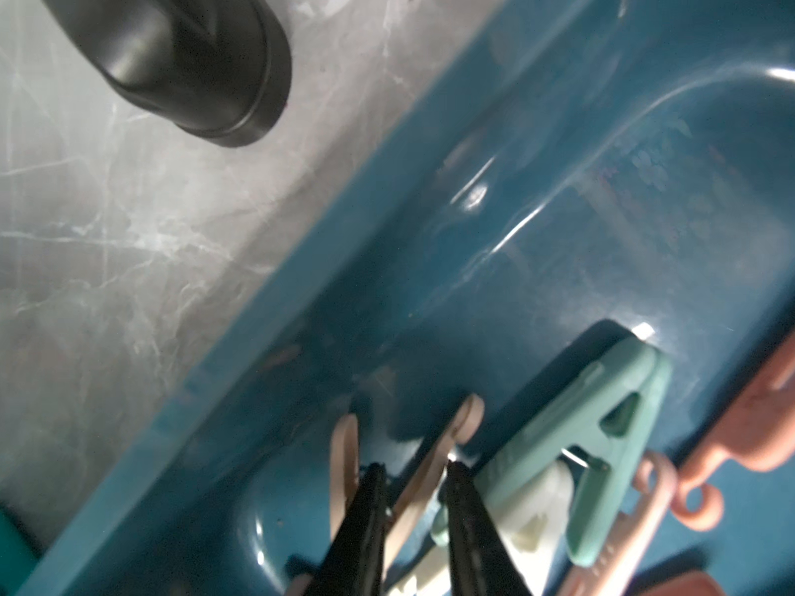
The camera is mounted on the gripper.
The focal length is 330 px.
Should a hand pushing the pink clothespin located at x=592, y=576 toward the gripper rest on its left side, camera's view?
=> no
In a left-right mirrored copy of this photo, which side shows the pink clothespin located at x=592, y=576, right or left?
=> left
